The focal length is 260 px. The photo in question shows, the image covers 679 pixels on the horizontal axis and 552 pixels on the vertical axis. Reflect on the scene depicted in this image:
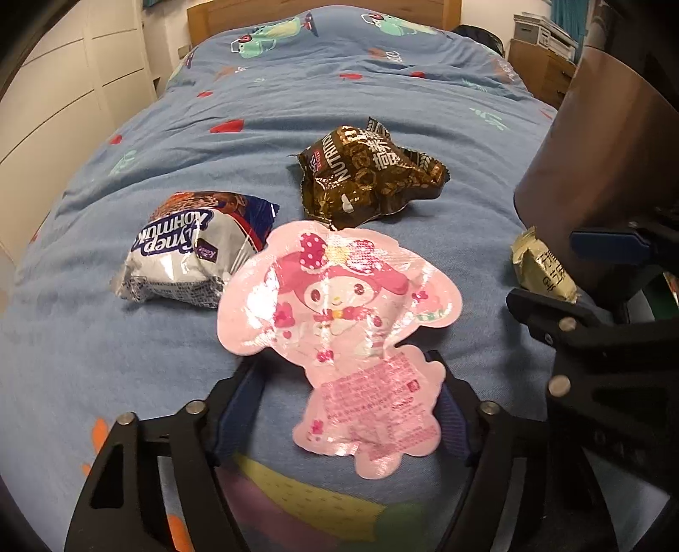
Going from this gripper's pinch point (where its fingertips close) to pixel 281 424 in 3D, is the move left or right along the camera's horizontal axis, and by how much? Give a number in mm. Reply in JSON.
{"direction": "left", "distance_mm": 23}

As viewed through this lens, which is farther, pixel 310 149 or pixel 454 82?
pixel 454 82

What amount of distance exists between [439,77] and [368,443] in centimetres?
72.9

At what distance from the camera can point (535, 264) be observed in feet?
0.358

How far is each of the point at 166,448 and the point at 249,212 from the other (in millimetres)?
120

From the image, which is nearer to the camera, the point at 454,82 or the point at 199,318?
the point at 199,318

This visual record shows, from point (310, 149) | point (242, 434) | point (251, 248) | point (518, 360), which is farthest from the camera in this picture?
point (310, 149)

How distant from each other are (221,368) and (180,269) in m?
0.049

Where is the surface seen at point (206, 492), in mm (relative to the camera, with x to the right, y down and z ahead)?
(-32, 48, 41)

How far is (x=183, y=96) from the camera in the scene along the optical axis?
1.577 ft

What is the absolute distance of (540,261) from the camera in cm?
10.7

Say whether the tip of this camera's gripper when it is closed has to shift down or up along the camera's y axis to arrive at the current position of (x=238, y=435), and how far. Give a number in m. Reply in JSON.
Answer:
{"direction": "down", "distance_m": 0.018}

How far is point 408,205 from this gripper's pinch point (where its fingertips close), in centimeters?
10.0

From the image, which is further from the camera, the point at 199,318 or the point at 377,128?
the point at 377,128

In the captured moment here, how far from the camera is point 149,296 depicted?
114 mm

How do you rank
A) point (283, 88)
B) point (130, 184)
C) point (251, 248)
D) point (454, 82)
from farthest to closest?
point (454, 82)
point (283, 88)
point (130, 184)
point (251, 248)

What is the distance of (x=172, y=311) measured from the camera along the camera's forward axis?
11.5cm

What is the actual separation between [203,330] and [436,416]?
11.0 centimetres

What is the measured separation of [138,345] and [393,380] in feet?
0.413

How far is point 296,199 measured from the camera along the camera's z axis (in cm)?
16.1

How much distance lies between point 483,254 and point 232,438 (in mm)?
150

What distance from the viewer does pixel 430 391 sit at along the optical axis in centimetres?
9.0

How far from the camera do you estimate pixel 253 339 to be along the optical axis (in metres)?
0.094

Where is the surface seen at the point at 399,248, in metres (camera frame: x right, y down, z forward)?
(0.027, -0.018, 0.116)

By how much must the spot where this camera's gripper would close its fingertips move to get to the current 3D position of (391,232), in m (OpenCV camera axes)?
(0.029, -0.065, 0.011)

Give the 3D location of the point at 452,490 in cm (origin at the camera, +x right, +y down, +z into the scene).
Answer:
(4.5, 8.2, 7.3)

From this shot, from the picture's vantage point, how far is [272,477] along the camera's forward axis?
0.078 meters
